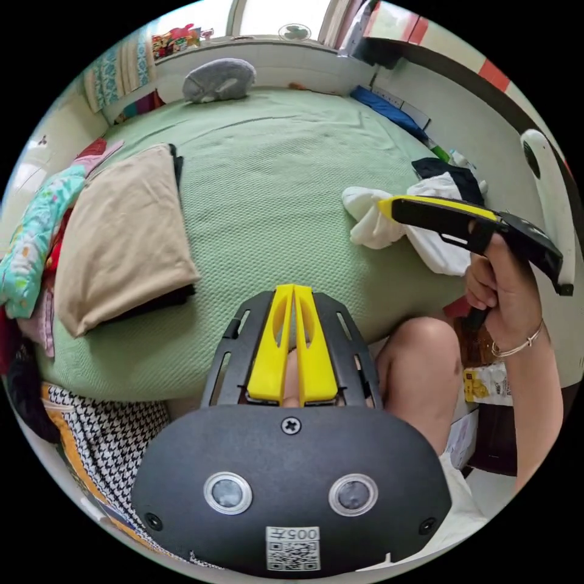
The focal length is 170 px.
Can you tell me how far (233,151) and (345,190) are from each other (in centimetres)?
27.6

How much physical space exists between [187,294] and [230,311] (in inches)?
2.70

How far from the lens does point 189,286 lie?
212mm

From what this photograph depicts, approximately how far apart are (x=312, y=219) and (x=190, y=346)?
0.283 metres

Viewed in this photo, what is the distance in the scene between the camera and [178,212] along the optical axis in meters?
0.197

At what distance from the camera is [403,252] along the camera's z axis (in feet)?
0.951

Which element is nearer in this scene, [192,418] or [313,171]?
[192,418]

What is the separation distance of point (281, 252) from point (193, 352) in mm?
199

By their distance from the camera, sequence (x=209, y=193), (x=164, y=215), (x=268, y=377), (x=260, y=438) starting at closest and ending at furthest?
1. (x=260, y=438)
2. (x=268, y=377)
3. (x=164, y=215)
4. (x=209, y=193)

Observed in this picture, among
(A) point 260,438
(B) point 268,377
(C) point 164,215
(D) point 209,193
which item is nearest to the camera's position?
(A) point 260,438

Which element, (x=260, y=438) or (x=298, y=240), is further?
(x=298, y=240)

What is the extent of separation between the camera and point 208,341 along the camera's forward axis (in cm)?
21.9

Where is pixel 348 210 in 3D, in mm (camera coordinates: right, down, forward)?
(98, -158, 286)

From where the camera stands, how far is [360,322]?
253 mm

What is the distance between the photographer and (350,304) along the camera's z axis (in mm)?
251

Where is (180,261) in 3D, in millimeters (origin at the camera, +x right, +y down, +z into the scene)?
(-148, -43, 188)

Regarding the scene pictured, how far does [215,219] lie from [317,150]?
1.061ft

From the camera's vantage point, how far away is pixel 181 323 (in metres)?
0.215

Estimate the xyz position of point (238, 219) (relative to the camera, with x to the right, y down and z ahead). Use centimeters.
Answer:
(-9.5, -12.5, 25.9)

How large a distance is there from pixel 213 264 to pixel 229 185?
16.7 centimetres

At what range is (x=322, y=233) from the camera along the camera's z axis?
0.275 meters

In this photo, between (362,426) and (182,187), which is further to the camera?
(182,187)

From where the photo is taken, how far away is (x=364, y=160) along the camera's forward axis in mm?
353
